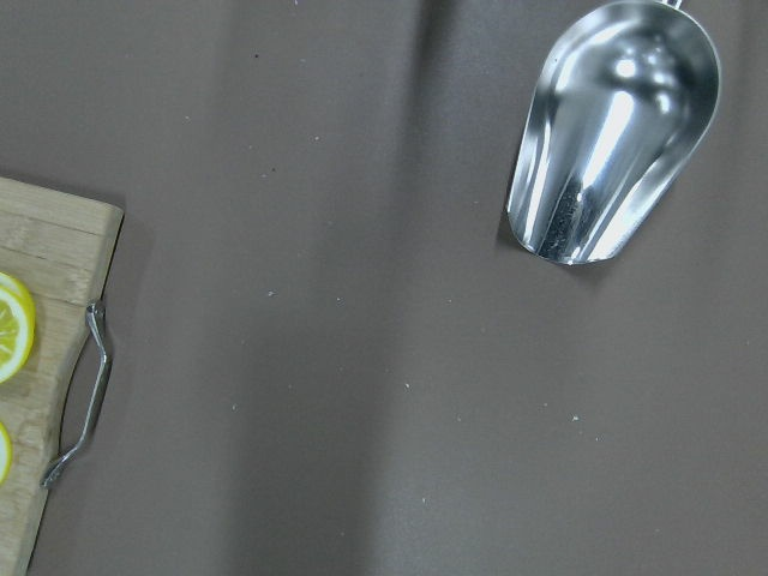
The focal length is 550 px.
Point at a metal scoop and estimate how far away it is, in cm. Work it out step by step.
Position in the image: (612, 132)
Edges: (537, 81), (677, 174)
Size in the image = sqrt((677 - 537)^2 + (174 - 81)^2) = 168 px
True size: about 9.6 cm
Distance = focal length * true size / size in the image = 550 * 9.6 / 168 = 31.4 cm
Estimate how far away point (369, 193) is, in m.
0.354
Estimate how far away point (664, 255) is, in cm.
34.2
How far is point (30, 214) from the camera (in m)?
0.346
